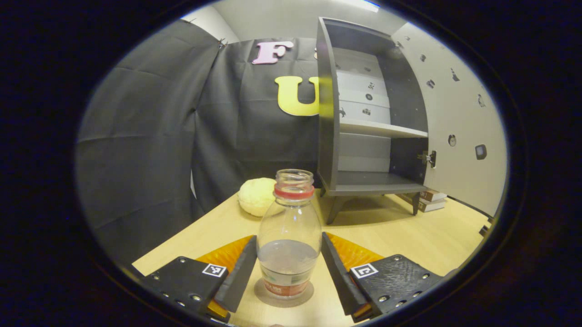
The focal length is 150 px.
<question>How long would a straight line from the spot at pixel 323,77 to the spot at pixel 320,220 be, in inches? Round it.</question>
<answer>24 in.</answer>
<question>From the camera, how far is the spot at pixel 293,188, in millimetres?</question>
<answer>117 mm.</answer>
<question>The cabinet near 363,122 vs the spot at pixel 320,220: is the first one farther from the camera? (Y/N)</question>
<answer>N.</answer>
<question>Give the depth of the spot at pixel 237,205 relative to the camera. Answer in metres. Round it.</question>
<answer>0.53 m.</answer>
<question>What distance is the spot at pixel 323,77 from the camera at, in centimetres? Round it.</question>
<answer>48 cm.</answer>
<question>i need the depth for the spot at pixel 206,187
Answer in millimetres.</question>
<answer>813 mm.</answer>
